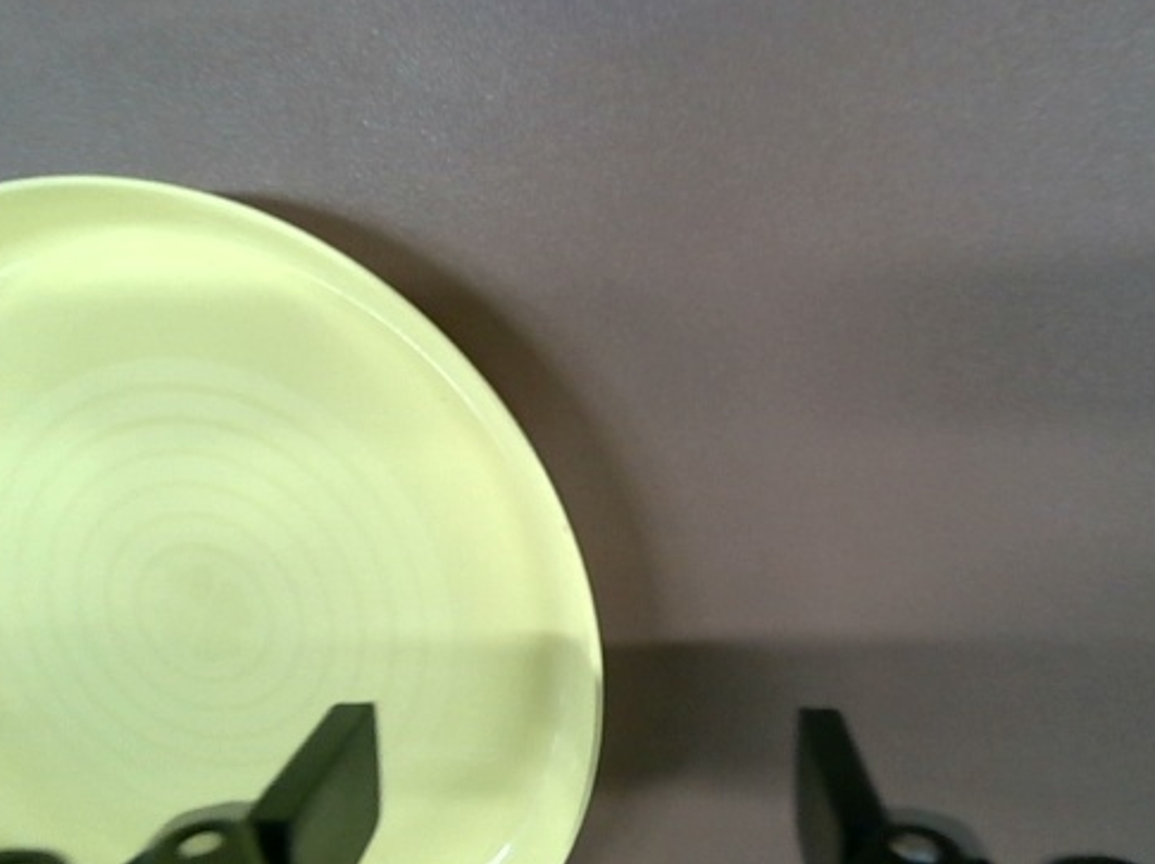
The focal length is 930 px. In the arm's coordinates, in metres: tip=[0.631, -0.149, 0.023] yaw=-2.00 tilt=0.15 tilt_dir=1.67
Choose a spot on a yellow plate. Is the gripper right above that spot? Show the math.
Yellow plate: pixel (213, 498)
Where the gripper would land: (605, 718)
Offset right in the image: about -0.081 m
Offset up in the image: about 0.039 m
Image right, in the arm's axes = (cos(yaw), sin(yaw)) = (cos(-2.00), sin(-2.00)) = (-0.416, -0.909)
Image up, in the arm's axes = (-sin(yaw), cos(yaw)) = (0.909, -0.416)
Move = offset right * image right + offset up * image up = -0.081 * (-0.416, -0.909) + 0.039 * (0.909, -0.416) = (0.069, 0.057) m
Target = tip + move = (0.631, -0.149) + (0.069, 0.057) = (0.700, -0.092) m
Length of the move = sqrt(0.069^2 + 0.057^2) = 0.089 m
Lined up (within 0.02 m)? 0.089 >= 0.02, so no
